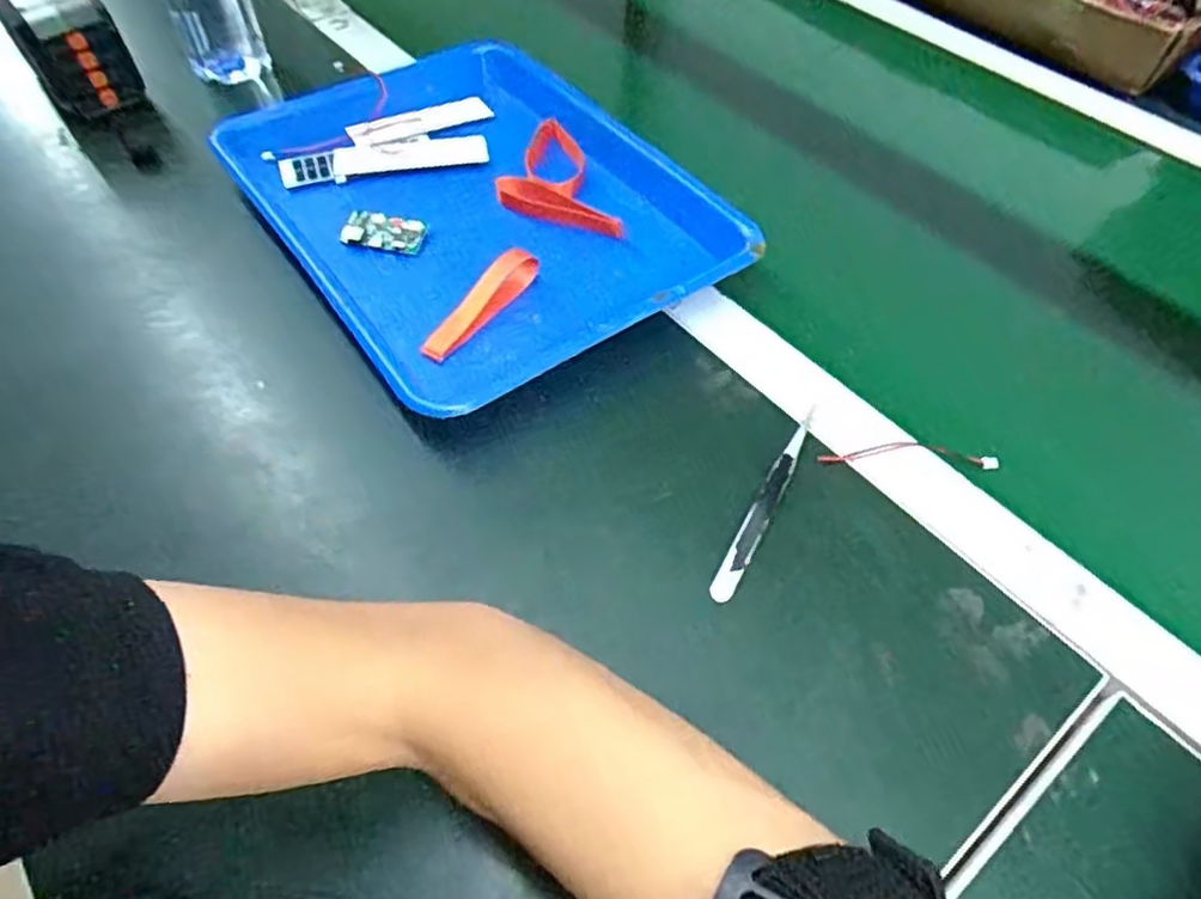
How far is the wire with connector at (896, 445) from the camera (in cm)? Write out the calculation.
Opposite edges: (819, 454), (999, 461)
Actual span across the view ≈ 9.9 cm
Span in the image = √((999 - 819)² + (461 - 454)²) = 180 px
Focal length ≈ 750 px
Distance from the camera = focal length · actual span / span in the image = 750 · 9.9 / 180 = 41.2 cm
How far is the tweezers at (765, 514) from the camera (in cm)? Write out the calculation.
Opposite edges: (814, 408), (715, 603)
Actual span across the view ≈ 11.2 cm
Span in the image = √((814 - 715)² + (603 - 408)²) = 219 px
Distance from the camera = focal length · actual span / span in the image = 750 · 11.2 / 219 = 38.4 cm
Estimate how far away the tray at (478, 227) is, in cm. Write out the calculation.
Opposite edges: (391, 391), (737, 209)
Actual span across the view ≈ 25.8 cm
Span in the image = √((737 - 391)² + (391 - 209)²) = 391 px
Distance from the camera = focal length · actual span / span in the image = 750 · 25.8 / 391 = 49.5 cm
